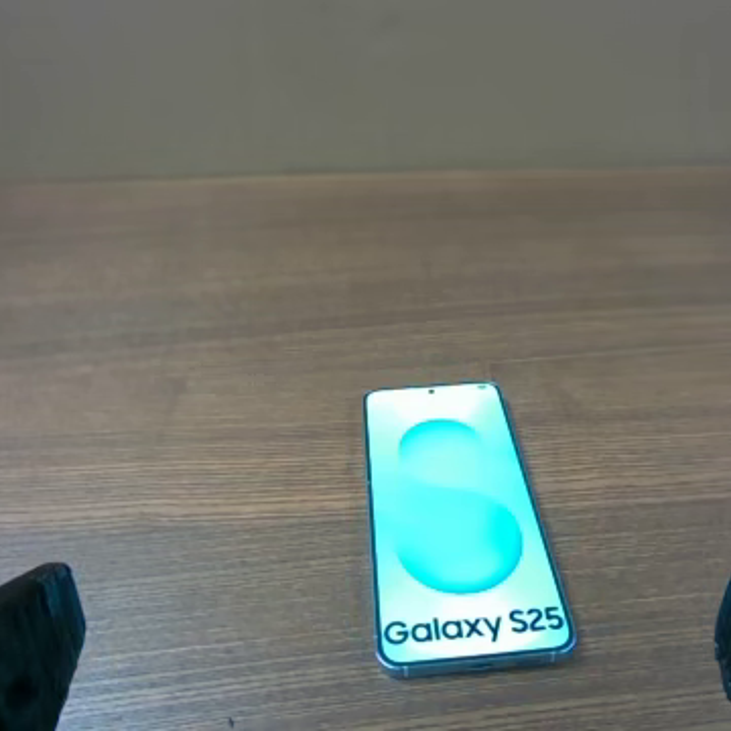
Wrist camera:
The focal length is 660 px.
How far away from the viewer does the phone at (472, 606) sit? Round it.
about 0.24 m
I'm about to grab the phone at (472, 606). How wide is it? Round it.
about 0.07 m
